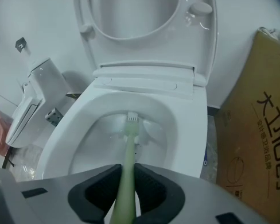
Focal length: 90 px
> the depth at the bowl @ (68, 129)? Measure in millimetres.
186mm
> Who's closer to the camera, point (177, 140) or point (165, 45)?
point (177, 140)
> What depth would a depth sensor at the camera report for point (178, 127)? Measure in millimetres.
150mm
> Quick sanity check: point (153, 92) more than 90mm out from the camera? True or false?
true
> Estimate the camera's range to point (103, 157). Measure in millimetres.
291mm
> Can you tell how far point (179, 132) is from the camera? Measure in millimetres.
145mm
